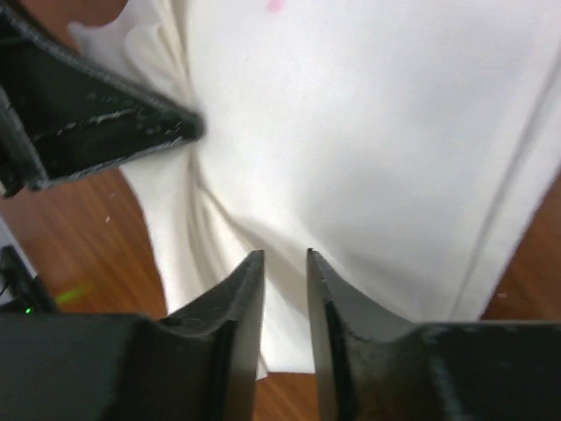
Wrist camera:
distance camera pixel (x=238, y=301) 9.0 cm
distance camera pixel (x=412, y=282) 15.3 cm
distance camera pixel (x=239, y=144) 19.1 cm
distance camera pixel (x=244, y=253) 20.5 cm
